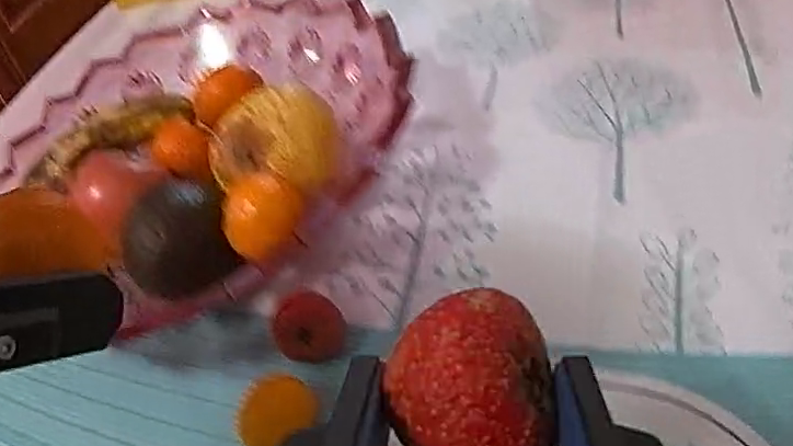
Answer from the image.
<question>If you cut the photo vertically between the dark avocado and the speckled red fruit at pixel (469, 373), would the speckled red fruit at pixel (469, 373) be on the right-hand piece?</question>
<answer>Yes.</answer>
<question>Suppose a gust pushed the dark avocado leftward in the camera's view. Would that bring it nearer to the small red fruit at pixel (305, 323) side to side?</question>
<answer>No.</answer>
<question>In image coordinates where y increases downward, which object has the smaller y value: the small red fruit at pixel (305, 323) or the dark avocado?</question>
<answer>The dark avocado.</answer>
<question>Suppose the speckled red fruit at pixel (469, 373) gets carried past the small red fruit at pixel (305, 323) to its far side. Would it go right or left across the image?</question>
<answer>Left.</answer>
